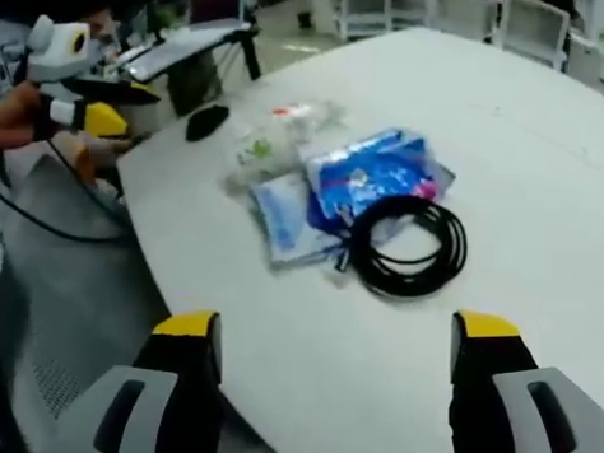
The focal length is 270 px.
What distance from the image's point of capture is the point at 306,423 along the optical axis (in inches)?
6.48

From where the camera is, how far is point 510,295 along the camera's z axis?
18.7 centimetres

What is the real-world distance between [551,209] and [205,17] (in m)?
0.806

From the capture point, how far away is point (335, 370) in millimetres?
189

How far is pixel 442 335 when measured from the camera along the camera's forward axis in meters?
0.186

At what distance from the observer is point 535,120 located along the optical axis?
1.094 feet

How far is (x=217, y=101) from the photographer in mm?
538

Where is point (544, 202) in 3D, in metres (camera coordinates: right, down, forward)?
(0.299, -0.019, 0.233)

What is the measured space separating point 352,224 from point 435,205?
0.286 feet

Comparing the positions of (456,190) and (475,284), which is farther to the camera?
(456,190)

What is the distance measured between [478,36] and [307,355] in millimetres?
2526

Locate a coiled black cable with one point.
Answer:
(407, 244)

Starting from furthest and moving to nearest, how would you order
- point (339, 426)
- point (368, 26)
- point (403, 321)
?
point (368, 26) > point (403, 321) > point (339, 426)

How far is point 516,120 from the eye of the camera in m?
0.340

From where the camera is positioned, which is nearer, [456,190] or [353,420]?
[353,420]

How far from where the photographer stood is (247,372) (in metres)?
0.197

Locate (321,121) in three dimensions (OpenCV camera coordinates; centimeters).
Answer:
(2.7, -15.0, 36.4)

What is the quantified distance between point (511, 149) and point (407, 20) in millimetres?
2627
